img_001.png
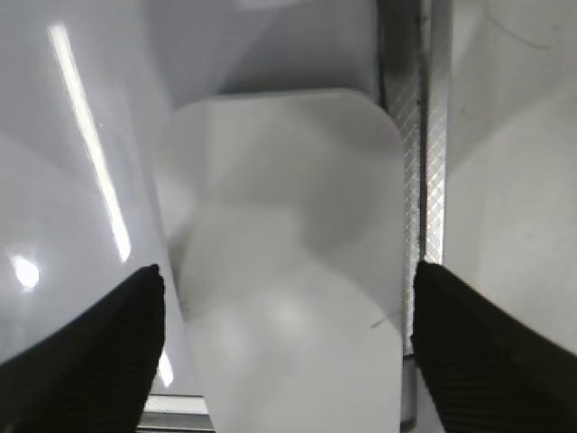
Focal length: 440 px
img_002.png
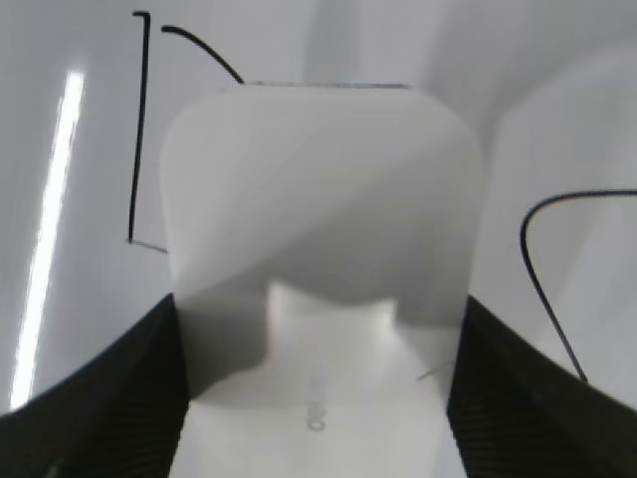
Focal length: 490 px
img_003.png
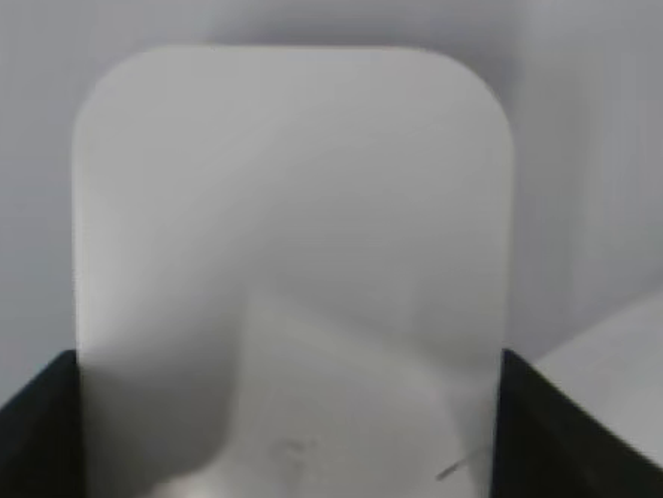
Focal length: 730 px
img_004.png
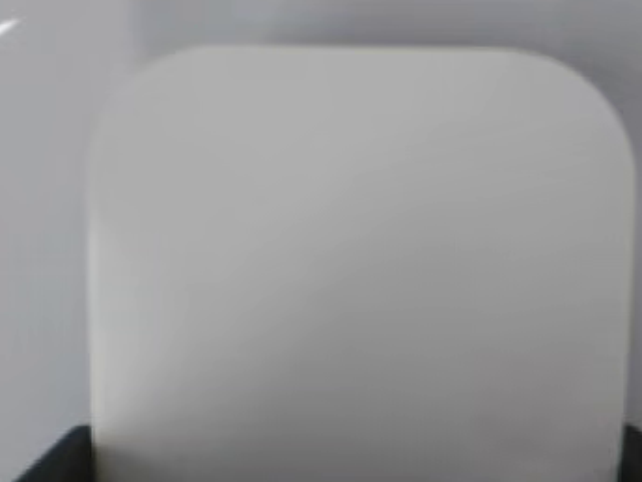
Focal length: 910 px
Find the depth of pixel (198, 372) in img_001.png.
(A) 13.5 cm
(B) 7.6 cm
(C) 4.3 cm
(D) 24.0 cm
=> (A)
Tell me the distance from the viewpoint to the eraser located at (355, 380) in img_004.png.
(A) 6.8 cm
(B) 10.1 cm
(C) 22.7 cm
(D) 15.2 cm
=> (B)
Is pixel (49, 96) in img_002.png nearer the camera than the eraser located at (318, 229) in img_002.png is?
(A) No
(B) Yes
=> (A)
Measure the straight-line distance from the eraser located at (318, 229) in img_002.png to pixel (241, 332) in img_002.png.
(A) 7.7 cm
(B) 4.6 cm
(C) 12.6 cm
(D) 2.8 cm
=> (D)
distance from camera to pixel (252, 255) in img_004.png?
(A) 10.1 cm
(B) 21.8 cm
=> (A)
